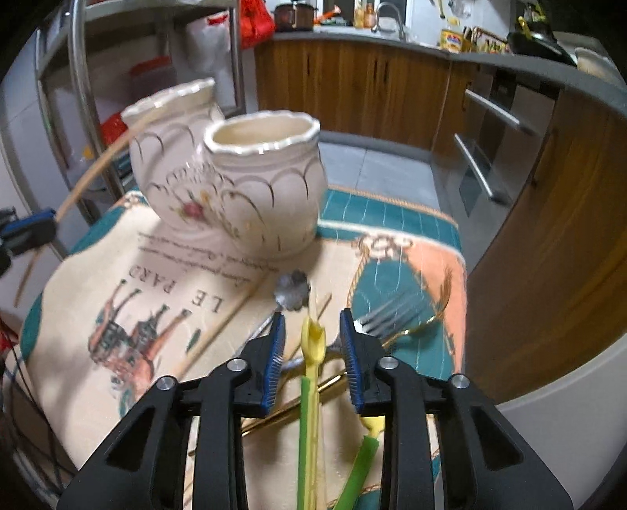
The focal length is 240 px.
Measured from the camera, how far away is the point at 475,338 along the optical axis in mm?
495

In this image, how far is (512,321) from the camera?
354 mm

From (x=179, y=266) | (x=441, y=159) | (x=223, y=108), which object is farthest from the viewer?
(x=441, y=159)

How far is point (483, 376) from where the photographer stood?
39.6 centimetres

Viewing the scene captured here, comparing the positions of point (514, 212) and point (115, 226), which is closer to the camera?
point (115, 226)

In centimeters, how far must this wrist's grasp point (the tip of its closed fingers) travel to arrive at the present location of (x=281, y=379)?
4.2

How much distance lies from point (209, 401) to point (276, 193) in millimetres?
117

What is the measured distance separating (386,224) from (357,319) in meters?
0.102

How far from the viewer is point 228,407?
5.7 centimetres

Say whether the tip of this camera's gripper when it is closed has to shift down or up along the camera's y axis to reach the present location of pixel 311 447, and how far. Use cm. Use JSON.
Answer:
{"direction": "down", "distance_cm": 5.7}

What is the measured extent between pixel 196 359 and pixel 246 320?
0.046 meters

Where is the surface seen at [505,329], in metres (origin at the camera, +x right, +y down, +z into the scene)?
(0.402, 0.147, 0.374)

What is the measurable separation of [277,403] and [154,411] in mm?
86

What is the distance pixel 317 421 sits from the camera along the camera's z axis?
0.104m

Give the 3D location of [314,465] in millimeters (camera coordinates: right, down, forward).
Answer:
(0, 104, 90)

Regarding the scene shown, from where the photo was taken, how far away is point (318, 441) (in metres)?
0.108

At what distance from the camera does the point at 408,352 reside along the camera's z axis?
5.66 inches

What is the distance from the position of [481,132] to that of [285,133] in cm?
81.1

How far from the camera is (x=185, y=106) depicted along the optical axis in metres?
0.124

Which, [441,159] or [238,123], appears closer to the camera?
[238,123]

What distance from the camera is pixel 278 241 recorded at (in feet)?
0.565

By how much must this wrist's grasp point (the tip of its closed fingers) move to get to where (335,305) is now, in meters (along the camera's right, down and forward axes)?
(0.014, -0.004, 0.041)

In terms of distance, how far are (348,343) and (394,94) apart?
4.970 ft

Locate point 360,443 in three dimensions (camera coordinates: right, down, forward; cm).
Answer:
(2.7, 10.4, 10.7)

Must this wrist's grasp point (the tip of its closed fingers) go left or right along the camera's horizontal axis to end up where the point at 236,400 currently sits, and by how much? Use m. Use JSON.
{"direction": "left", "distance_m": 0.025}

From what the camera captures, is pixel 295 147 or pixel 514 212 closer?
pixel 295 147

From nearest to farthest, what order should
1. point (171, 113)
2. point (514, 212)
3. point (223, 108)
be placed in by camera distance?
point (171, 113) → point (514, 212) → point (223, 108)
